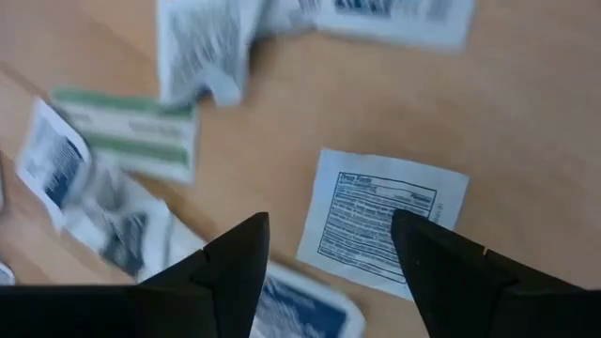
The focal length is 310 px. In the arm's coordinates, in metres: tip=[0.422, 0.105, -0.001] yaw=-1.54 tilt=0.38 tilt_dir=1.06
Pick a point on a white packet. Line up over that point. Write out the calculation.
White packet: pixel (381, 223)
Spot straight below the gripper: (333, 218)
Gap right in the image: about 0.017 m
Gap up in the image: about -0.001 m
Image right, in the arm's axes = (cos(yaw), sin(yaw)) = (cos(-1.54), sin(-1.54)) = (0.031, -1.000)
Image up, in the arm's axes = (-sin(yaw), cos(yaw)) = (1.000, 0.031)
Move = gap right * image right + gap up * image up = 0.017 * (0.031, -1.000) + (-0.001) * (1.000, 0.031) = (0.000, -0.017) m
Goal = tip + move = (0.422, 0.105) + (0.000, -0.017) = (0.422, 0.088) m
Distance to move = sqrt(0.000^2 + (-0.017)^2) = 0.017 m
Lined up already (within 0.02 m)? 0.017 < 0.02, so yes
